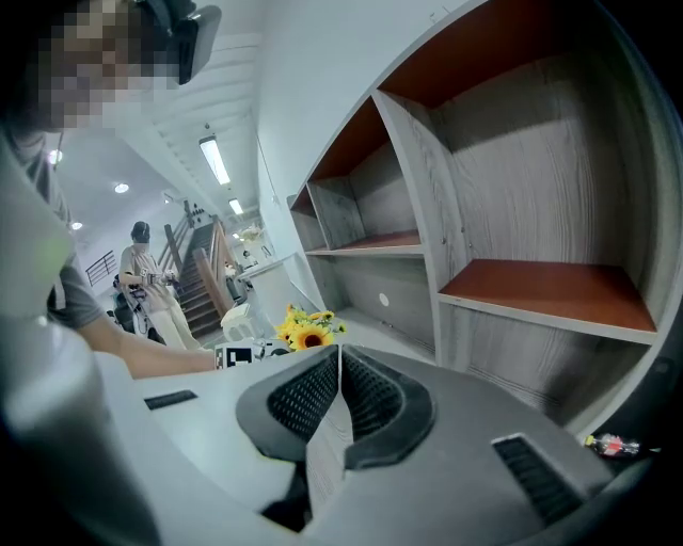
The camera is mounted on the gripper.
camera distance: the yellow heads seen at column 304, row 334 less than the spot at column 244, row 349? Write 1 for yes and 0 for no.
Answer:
0
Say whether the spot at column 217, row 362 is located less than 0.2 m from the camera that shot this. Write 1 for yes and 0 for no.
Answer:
0
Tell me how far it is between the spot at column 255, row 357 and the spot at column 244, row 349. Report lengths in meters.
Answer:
About 0.027 m
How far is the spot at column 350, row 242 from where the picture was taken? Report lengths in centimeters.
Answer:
About 34.6 cm
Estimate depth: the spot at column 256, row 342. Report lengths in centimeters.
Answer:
About 29.8 cm
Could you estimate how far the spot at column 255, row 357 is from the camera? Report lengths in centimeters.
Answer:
About 27.1 cm
